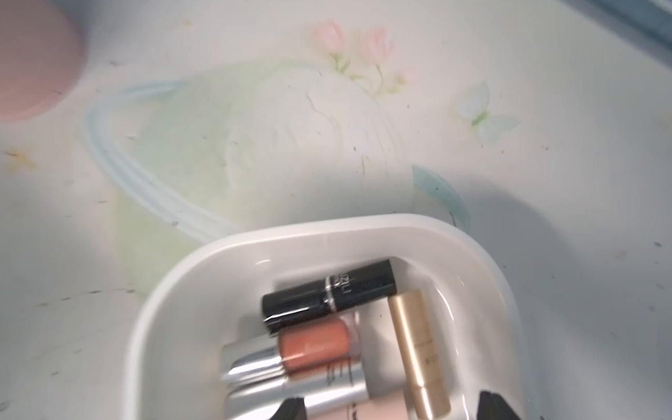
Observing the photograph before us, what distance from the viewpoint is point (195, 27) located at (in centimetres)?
27.9

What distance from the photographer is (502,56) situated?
0.795ft

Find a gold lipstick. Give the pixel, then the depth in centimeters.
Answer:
(419, 355), 17.7 centimeters

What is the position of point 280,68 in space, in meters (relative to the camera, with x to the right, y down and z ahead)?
(-0.039, -0.101, 0.261)

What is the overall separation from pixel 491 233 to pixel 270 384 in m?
0.16

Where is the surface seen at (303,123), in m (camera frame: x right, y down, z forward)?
(-0.021, -0.059, 0.247)

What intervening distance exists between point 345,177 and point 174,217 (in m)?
0.12

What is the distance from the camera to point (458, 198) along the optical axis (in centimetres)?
21.7

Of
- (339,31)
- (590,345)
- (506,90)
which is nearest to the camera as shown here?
(590,345)

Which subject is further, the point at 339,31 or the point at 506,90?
the point at 339,31

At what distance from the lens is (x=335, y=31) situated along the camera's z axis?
0.867 feet

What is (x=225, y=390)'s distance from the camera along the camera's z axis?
18.8cm

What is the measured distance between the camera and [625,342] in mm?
178

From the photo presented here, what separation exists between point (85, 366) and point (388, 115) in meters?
0.25

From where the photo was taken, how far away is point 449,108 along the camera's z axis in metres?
0.23

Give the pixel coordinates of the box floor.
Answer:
(380, 341)

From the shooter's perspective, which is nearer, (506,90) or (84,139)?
(506,90)

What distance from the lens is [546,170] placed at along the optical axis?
8.43 inches

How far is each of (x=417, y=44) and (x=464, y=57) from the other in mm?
38
